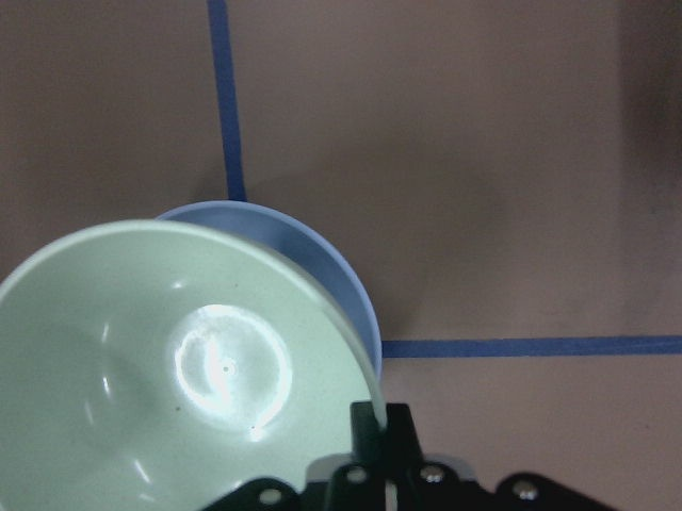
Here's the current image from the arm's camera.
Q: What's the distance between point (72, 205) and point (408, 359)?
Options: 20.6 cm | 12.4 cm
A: 20.6 cm
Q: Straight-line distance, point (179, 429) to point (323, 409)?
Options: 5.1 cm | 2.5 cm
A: 5.1 cm
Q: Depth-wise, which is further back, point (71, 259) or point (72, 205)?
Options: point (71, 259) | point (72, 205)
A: point (72, 205)
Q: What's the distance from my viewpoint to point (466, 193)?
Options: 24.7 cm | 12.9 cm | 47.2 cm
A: 24.7 cm
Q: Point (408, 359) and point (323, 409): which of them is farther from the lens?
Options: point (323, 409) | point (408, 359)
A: point (408, 359)
